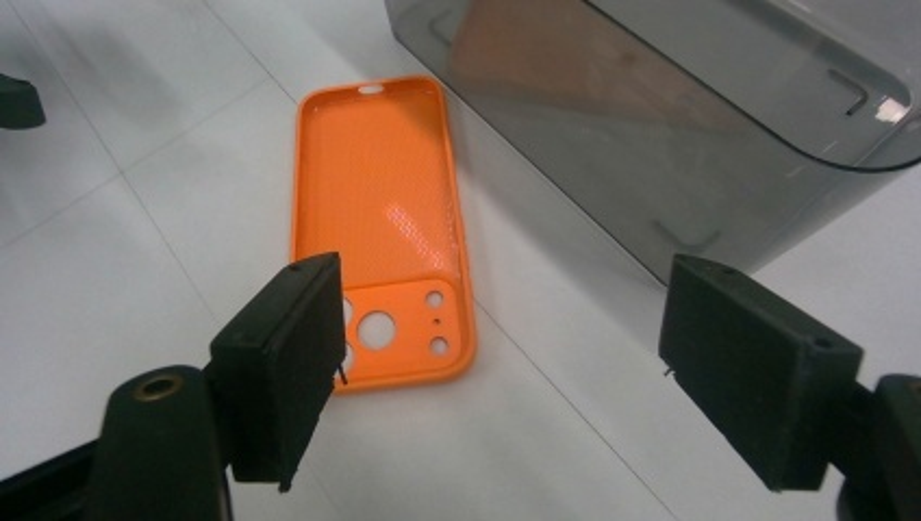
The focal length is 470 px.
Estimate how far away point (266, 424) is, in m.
0.067
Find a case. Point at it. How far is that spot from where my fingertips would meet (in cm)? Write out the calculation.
Where the fingertips would meet: at (496, 287), depth ~ 11.2 cm
Case: at (383, 222), depth ~ 21.7 cm
Forward = object depth - fingertip depth = 21.7 - 11.2 = 10.5 cm
Right of the fingertips ~ -4.4 cm
Down from the fingertips ~ -2.4 cm
Straight-line distance = sqrt(forward**2 + right**2 + down**2) = sqrt(10.5**2 + (-4.4)**2 + (-2.4)**2) = 11.6 cm
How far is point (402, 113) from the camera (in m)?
0.242
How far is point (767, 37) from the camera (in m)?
0.244
